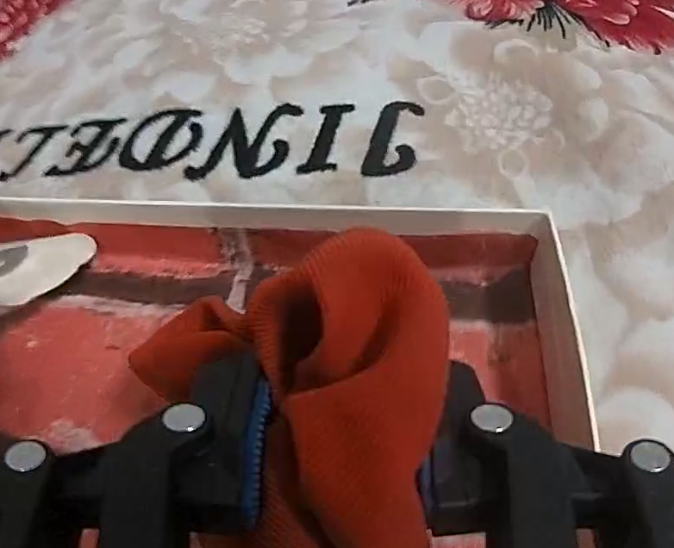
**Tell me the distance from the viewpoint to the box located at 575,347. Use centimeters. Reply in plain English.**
15.4 centimeters or so.

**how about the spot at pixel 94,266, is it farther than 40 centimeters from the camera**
No

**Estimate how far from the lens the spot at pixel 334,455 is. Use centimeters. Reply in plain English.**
7.9 centimeters from the camera.

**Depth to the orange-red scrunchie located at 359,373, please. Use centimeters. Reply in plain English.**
About 9.0 centimeters.

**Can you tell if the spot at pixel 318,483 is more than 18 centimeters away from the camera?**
No

